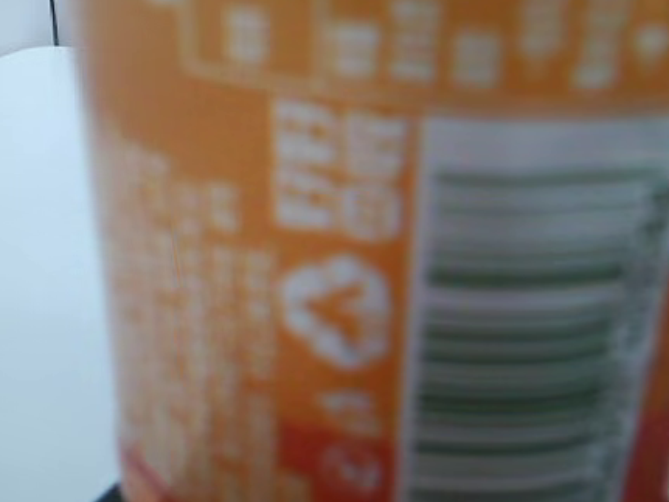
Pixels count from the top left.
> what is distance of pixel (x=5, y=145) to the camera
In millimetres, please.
408 millimetres
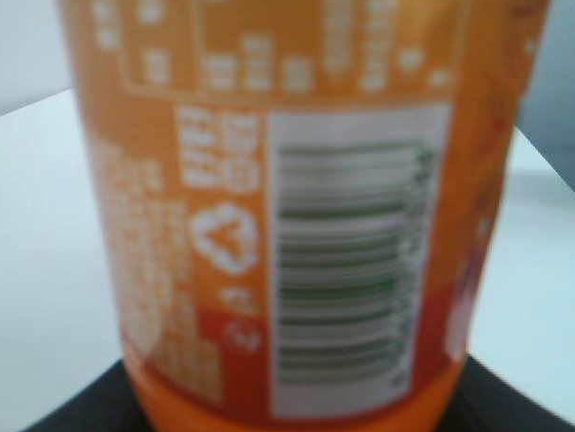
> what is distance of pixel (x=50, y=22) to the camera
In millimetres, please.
524 millimetres
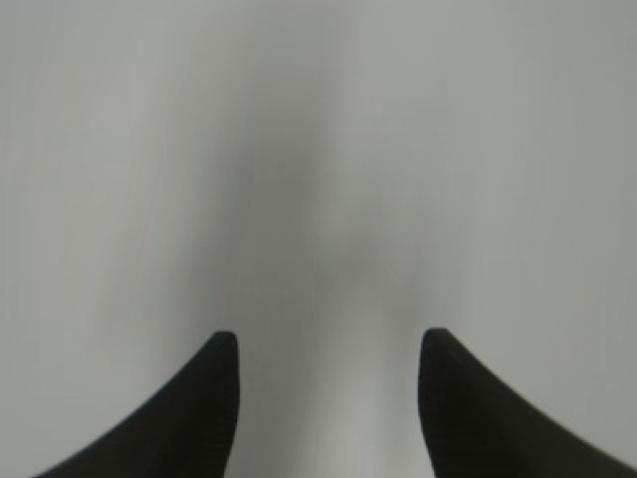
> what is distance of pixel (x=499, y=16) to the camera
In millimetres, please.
213 millimetres
